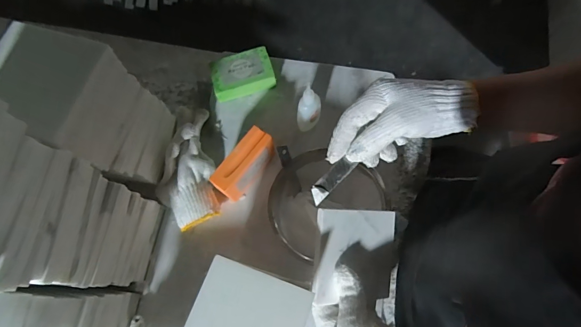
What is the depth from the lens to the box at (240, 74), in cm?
52.6
